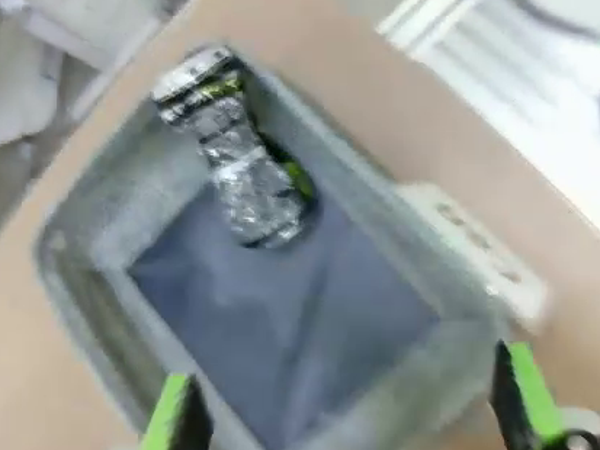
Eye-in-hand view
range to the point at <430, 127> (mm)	362
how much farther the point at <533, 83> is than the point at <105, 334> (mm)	94
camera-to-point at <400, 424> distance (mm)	323
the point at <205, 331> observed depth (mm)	390
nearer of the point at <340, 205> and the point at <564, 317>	point at <564, 317>
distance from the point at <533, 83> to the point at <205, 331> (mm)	378
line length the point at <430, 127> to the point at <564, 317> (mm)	161
